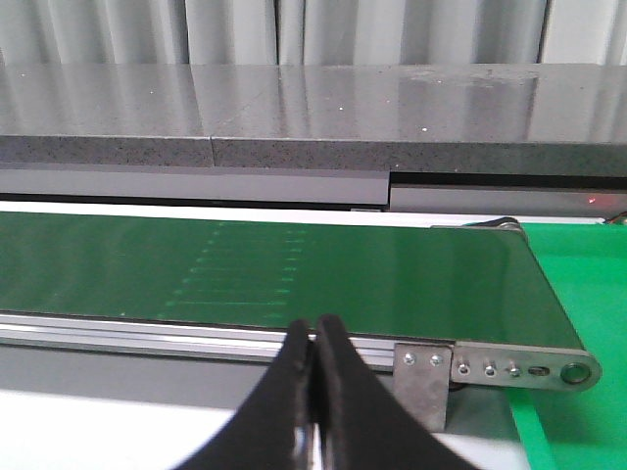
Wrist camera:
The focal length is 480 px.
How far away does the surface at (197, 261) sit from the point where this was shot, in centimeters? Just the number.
38.0
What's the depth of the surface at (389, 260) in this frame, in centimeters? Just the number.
37.5
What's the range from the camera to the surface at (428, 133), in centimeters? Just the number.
59.6
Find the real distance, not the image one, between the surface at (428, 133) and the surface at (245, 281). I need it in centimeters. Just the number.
34.5
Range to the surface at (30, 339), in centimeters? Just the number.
33.0
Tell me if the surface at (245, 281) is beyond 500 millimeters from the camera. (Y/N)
N
